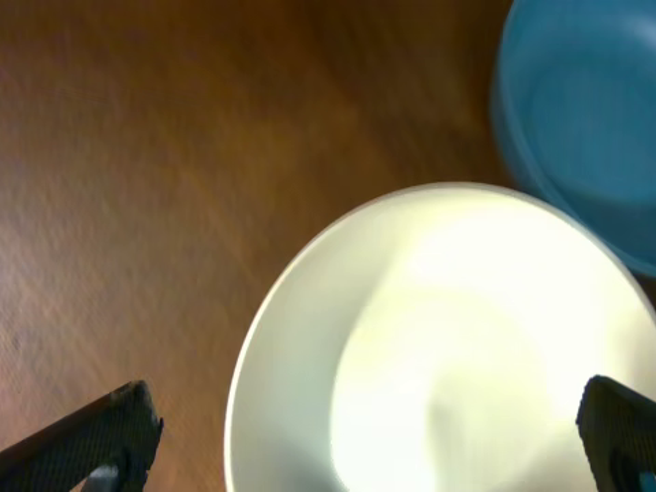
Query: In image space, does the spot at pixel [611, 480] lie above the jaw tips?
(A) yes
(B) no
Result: B
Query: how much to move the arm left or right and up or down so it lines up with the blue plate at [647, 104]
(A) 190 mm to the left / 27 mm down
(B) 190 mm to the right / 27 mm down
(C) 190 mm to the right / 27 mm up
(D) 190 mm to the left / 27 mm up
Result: C
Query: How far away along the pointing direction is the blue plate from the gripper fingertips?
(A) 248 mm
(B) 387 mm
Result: A
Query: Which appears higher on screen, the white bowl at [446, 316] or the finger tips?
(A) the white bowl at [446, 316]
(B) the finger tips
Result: A
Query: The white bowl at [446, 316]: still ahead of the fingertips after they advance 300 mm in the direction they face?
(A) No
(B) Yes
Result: A
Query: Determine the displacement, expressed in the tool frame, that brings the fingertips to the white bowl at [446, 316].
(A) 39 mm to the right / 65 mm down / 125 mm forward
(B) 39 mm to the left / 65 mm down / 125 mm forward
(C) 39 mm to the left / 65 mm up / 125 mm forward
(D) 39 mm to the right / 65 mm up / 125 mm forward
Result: A
